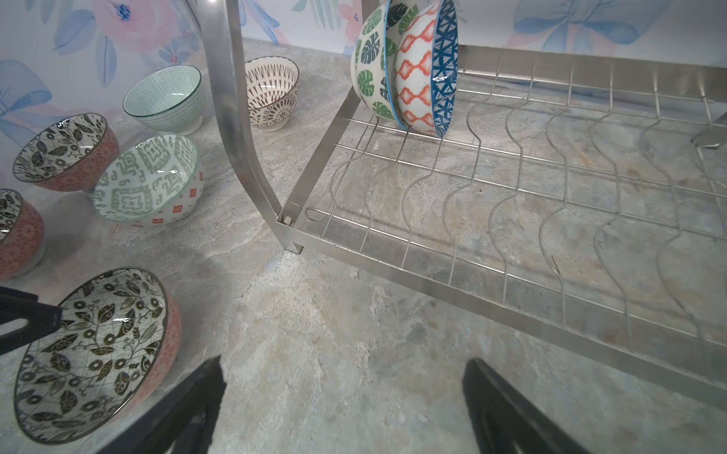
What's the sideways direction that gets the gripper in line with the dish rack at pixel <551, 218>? Right.
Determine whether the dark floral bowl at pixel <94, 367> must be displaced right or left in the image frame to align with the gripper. Right.
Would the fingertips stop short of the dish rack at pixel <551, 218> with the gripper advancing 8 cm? Yep.
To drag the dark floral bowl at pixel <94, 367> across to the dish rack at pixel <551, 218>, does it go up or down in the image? Up.
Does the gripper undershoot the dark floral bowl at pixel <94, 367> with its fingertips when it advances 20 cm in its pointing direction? Nope.
